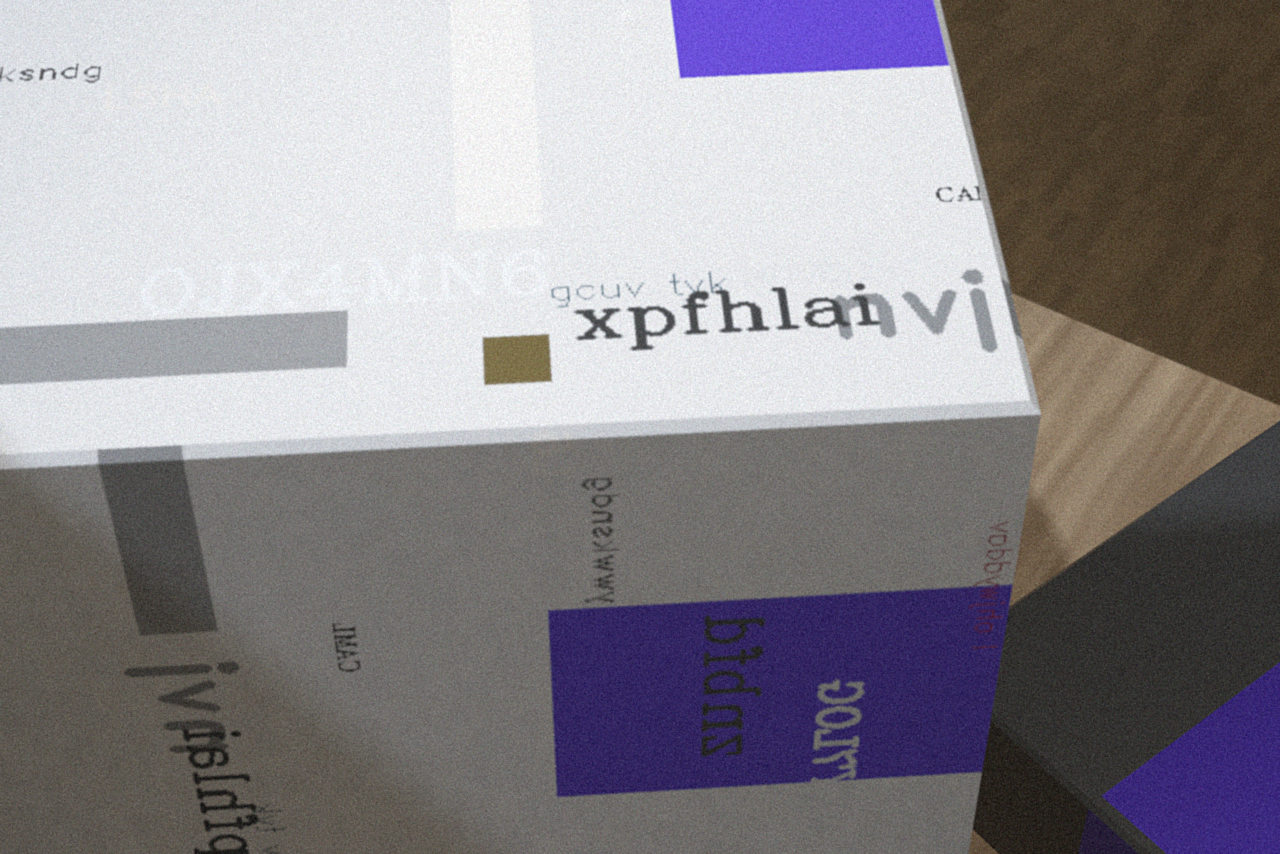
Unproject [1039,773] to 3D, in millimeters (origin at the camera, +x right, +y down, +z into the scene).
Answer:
(54, 47, 337)

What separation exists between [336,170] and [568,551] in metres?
0.04

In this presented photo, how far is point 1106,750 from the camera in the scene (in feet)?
1.10

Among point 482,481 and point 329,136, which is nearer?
point 482,481

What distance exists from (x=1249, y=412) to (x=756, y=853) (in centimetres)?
20.9

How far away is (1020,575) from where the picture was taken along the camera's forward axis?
39.3cm

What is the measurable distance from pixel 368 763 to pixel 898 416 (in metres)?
0.06

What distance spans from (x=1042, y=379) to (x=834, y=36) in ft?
0.68

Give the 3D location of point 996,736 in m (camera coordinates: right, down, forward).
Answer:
(0.049, 0.042, 0.342)

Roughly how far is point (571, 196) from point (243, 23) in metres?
0.04

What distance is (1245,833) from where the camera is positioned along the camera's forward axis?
327mm

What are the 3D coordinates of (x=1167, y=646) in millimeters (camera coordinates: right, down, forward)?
(74, 31, 348)

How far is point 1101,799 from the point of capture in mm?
331

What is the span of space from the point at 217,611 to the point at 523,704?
2.9 centimetres

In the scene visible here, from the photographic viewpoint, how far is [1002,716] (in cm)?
34.0

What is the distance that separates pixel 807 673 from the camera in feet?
0.70

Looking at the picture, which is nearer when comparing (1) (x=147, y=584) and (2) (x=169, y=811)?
(1) (x=147, y=584)

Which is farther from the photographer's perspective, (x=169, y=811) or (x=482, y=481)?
(x=169, y=811)

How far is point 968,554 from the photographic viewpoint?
0.20 m

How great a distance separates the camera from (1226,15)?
6.421ft

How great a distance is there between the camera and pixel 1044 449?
41.2 cm
